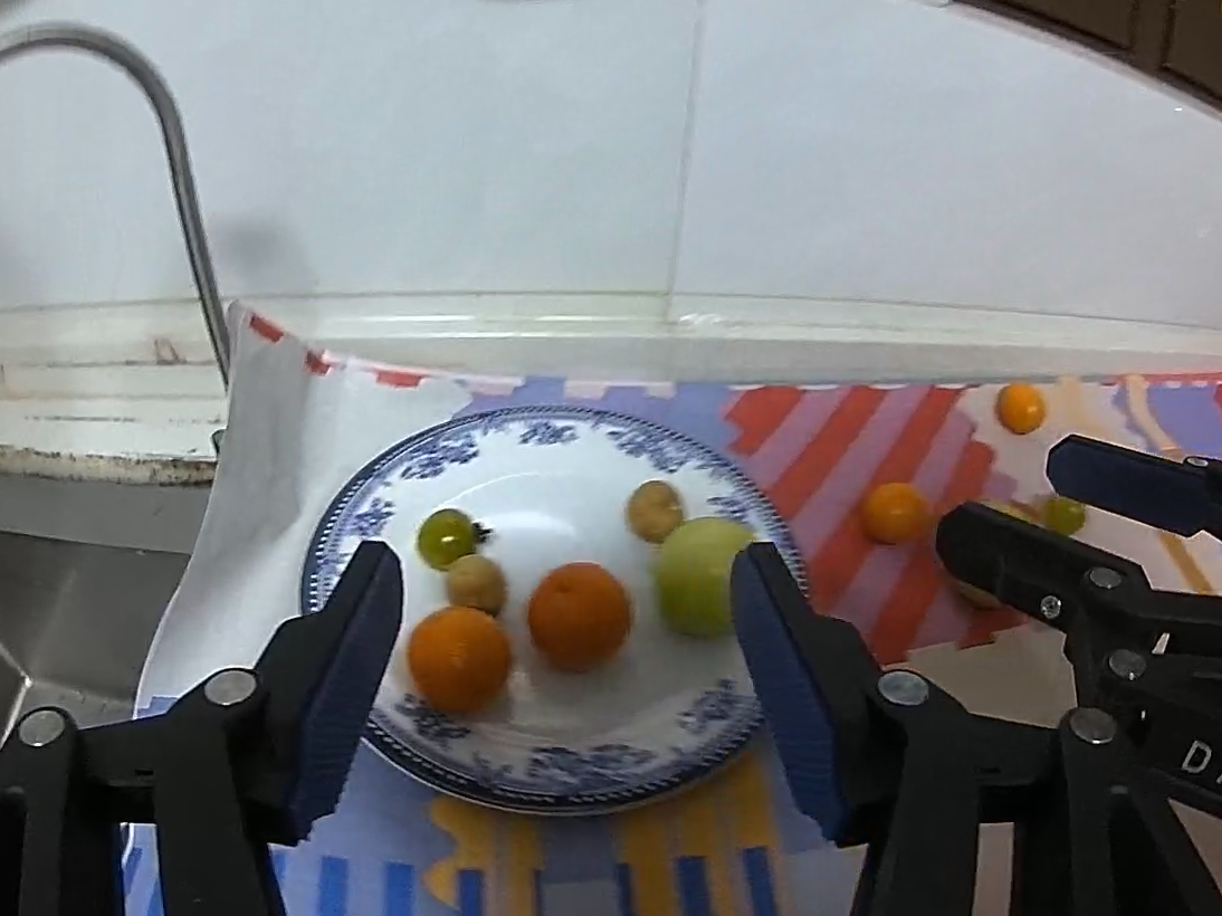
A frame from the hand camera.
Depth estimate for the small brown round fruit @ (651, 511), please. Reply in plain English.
Relative to the camera, the small brown round fruit @ (651, 511) sits at a depth of 30.3 centimetres.
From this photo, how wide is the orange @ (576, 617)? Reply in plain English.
The true width of the orange @ (576, 617) is 3.9 centimetres.
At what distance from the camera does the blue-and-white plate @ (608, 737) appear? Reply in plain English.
The blue-and-white plate @ (608, 737) has a depth from the camera of 22.8 centimetres.
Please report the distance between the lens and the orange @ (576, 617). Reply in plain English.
The distance from the camera to the orange @ (576, 617) comes out to 24.4 centimetres.
